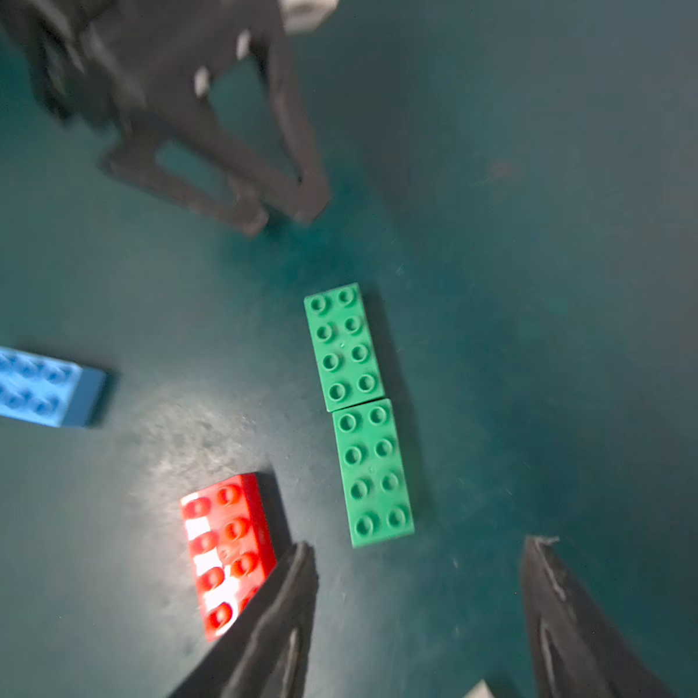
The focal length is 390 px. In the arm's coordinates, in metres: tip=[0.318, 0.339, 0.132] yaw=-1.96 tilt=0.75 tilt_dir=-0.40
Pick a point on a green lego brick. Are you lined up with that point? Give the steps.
Green lego brick: at (374, 485)
Where the gripper would land if lowered straight down: (408, 516)
Gap right in the image ≈ -0.017 m
Gap up in the image ≈ 0.013 m
Image right, in the arm's axes = (cos(yaw), sin(yaw)) = (cos(-1.96), sin(-1.96)) = (-0.379, -0.925)
Image up, in the arm's axes = (-sin(yaw), cos(yaw)) = (0.925, -0.379)
Move = gap right × image right + gap up × image up = -0.017 × (-0.379, -0.925) + 0.013 × (0.925, -0.379) = (0.018, 0.011) m
Target = tip + move = (0.318, 0.339) + (0.018, 0.011) = (0.336, 0.350) m
Length of the move = √(0.018² + 0.011²) = 0.021 m
Lined up (within 0.02 m)? 0.021 ≥ 0.02, so no
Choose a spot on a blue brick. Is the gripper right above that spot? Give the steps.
Blue brick: at (14, 384)
Where the gripper would land if lowered straight down: (408, 516)
Gap right in the image ≈ -0.223 m
Gap up in the image ≈ 0.062 m
Image right, in the arm's axes = (cos(yaw), sin(yaw)) = (cos(-1.96), sin(-1.96)) = (-0.379, -0.925)
Image up, in the arm's axes = (-sin(yaw), cos(yaw)) = (0.925, -0.379)
Move = gap right × image right + gap up × image up = -0.223 × (-0.379, -0.925) + 0.062 × (0.925, -0.379) = (0.142, 0.183) m
Target = tip + move = (0.318, 0.339) + (0.142, 0.183) = (0.460, 0.522) m
Length of the move = √(0.142² + 0.183²) = 0.232 m
Lined up (within 0.02 m)? 0.232 ≥ 0.02, so no
